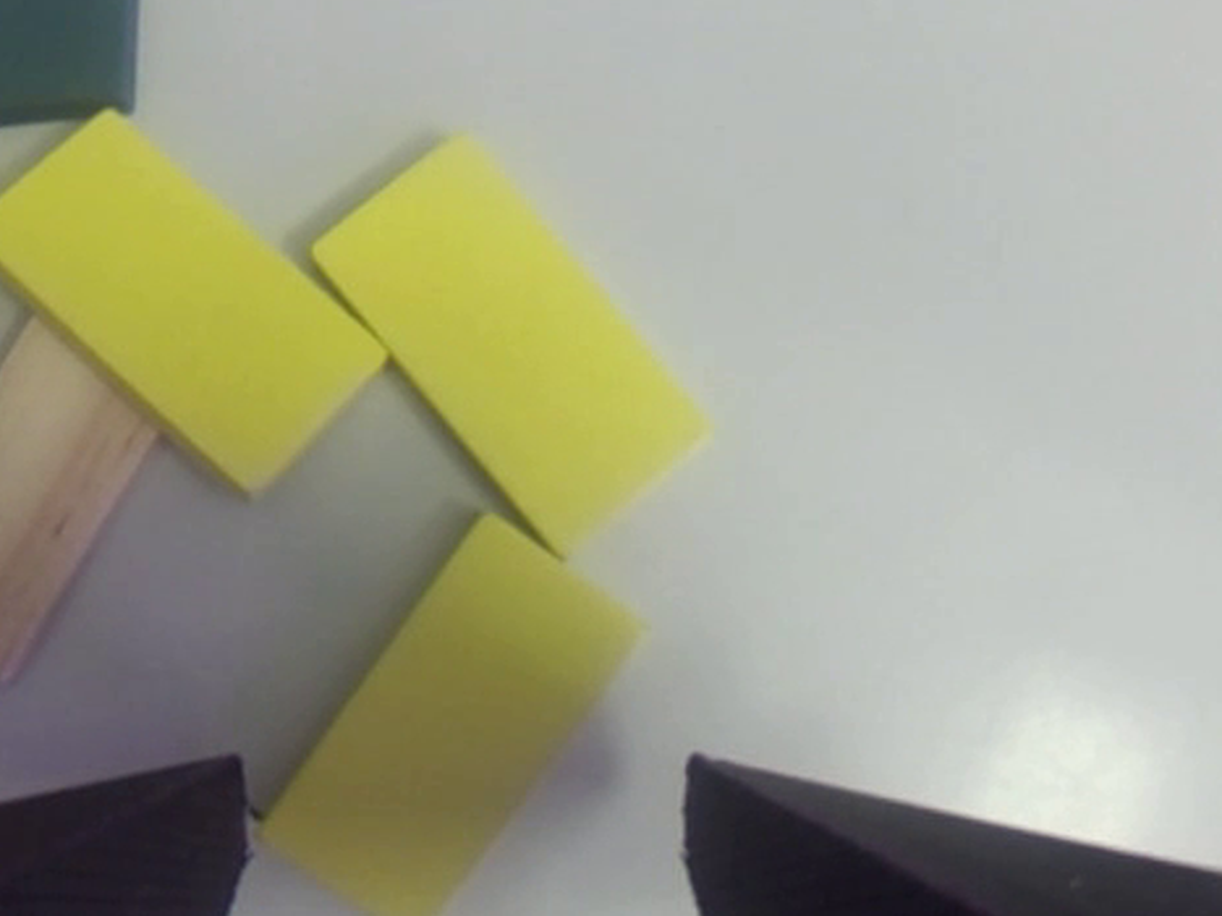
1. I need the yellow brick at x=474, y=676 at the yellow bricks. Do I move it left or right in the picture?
Left
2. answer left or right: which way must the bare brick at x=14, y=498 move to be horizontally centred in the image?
Right
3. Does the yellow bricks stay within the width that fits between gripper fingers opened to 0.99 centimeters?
No
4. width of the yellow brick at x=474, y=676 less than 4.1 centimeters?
Yes
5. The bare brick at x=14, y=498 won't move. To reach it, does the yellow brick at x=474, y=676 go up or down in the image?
Up
